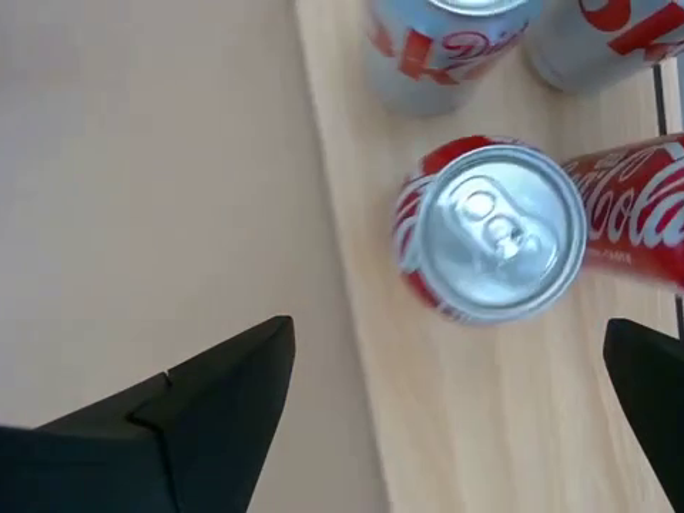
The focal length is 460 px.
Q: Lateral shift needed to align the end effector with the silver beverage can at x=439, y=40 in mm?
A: Left: 2 millimeters
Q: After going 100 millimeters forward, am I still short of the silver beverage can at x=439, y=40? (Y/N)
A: N
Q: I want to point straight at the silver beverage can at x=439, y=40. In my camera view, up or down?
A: Up
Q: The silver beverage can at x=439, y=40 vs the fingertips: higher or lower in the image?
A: Higher
